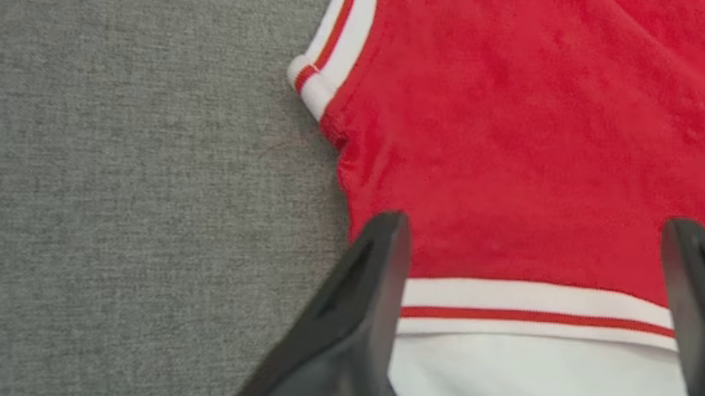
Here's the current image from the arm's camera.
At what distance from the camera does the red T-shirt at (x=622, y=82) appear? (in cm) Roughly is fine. The red T-shirt at (x=622, y=82) sits about 24 centimetres away.
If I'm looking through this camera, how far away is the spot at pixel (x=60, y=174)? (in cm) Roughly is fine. I'd estimate 19 centimetres.
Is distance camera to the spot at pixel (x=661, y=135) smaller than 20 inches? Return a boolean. True
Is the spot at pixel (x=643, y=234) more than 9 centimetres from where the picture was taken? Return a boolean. True
